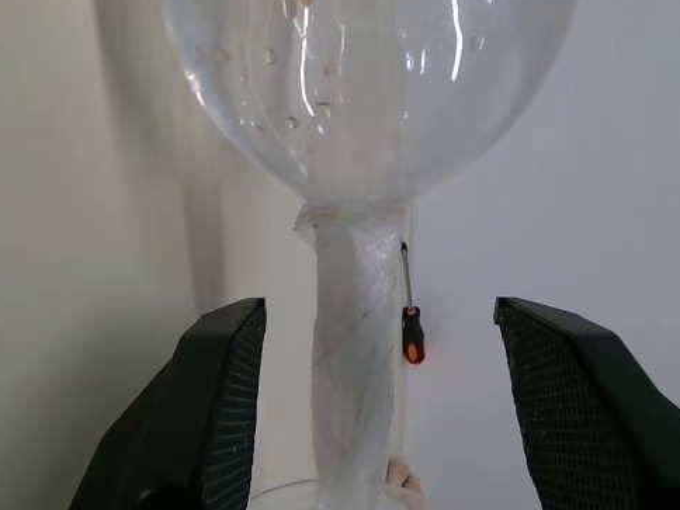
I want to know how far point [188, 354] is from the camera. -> 0.072 m
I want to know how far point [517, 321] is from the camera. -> 0.098 m
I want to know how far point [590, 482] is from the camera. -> 0.067 m
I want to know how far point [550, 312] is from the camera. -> 0.092 m
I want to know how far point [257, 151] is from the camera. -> 0.098 m
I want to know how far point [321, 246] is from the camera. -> 0.096 m
